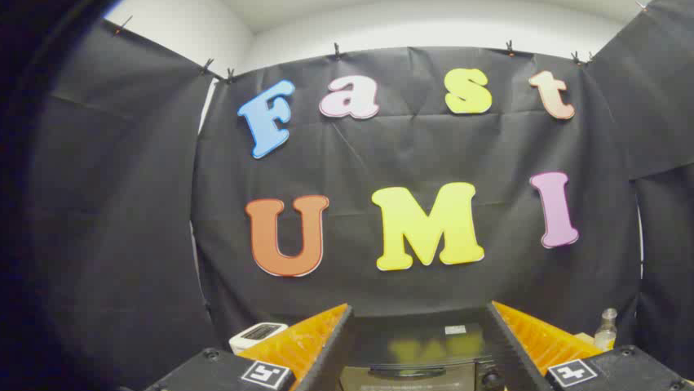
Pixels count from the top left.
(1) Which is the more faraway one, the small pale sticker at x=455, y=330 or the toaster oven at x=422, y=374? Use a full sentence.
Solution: In this photo, of the small pale sticker at x=455, y=330 and the toaster oven at x=422, y=374, the more distant one is the small pale sticker.
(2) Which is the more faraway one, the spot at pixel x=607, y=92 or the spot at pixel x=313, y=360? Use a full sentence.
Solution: In this photo, of the spot at pixel x=607, y=92 and the spot at pixel x=313, y=360, the more distant one is the spot at pixel x=607, y=92.
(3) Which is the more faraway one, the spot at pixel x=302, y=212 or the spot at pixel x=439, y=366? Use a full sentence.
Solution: In this photo, of the spot at pixel x=302, y=212 and the spot at pixel x=439, y=366, the more distant one is the spot at pixel x=302, y=212.
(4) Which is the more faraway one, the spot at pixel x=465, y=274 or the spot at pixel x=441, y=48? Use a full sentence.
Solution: In this photo, of the spot at pixel x=465, y=274 and the spot at pixel x=441, y=48, the more distant one is the spot at pixel x=441, y=48.
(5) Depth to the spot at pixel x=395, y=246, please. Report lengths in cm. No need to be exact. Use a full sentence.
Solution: From the viewpoint of this photo, the spot at pixel x=395, y=246 is 83cm away.
